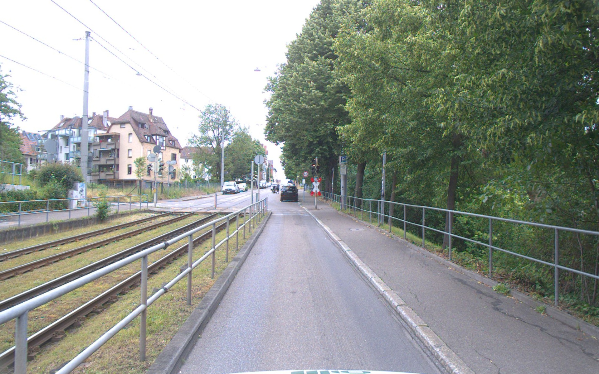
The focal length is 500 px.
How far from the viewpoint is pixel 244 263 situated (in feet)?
34.0

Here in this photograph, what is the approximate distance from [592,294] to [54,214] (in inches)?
913

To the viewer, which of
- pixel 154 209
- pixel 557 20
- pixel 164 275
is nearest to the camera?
pixel 557 20

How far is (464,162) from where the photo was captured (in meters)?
12.1

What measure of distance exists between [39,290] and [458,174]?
10399mm

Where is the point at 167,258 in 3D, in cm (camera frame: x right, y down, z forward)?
(-384, 199, 1412)

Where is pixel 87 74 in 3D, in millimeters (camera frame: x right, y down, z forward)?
(-13957, -6737, 32348)

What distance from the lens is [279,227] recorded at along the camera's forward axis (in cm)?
1948

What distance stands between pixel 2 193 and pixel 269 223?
39.5 ft

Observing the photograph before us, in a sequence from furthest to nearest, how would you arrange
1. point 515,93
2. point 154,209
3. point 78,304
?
point 154,209 > point 78,304 > point 515,93

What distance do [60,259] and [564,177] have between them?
12.7m

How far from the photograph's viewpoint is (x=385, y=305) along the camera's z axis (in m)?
6.93

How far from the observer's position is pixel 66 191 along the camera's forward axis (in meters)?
27.8

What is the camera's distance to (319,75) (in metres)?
25.8

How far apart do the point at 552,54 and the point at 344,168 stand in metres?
28.9

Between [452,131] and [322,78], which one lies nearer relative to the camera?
[452,131]

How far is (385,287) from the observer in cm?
765

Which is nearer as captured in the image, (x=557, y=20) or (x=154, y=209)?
(x=557, y=20)

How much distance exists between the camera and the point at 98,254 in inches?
594

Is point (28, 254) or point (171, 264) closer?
point (171, 264)

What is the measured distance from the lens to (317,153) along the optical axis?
1633 inches

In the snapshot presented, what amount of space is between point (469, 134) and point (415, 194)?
46.7 feet

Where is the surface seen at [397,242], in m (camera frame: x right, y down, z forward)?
(2.58, 1.53, 13.88)
